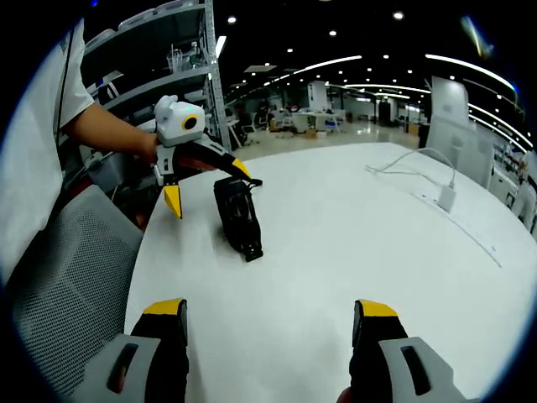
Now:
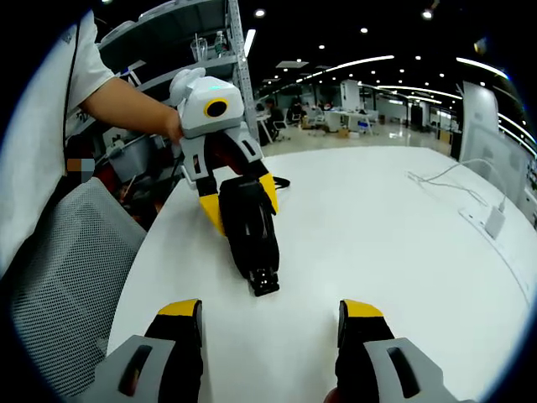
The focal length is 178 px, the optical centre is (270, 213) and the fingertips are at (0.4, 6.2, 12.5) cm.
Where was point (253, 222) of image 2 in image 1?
[242, 205]
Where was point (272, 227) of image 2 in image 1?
[254, 212]
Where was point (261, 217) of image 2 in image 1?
[245, 204]
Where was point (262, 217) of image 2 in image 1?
[246, 204]
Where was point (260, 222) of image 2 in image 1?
[246, 207]
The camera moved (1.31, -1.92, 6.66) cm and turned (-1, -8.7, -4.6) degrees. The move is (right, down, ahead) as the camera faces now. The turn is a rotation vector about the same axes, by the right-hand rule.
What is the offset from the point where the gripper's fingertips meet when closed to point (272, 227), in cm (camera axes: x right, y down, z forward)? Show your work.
Same point in image 1: (254, 212)
Lens distortion: small
Corrected for the turn = (254, 212) rotated by (1, 8.7, 4.6) degrees = (281, 209)
Disparity in y = 209 − 227 = -18 px
Pixels from centre = 209 − 213 = -4 px
Depth = (focal length × move down − pixels from centre × move ahead) ÷ disparity = (178 × (-1.92) − (-4) × 6.66) ÷ (-18) = (-341.76 − (-26.64)) ÷ (-18) = -315.12 ÷ (-18) = 17.5 cm
Right of the camera = (x − centre x) × depth ÷ focal length = (272 − 270) × 17.5 ÷ 178 = 0.2 cm
Down from the camera = (y − centre y) × depth ÷ focal length = (227 − 213) × 17.5 ÷ 178 = 1.4 cm
Offset = (right, down, depth) − fingertips = (0.2, 1.4, 17.5) − (0.4, 6.2, 12.5) = (-0.2, -4.8, 5.0) cm
Between the fingers? no
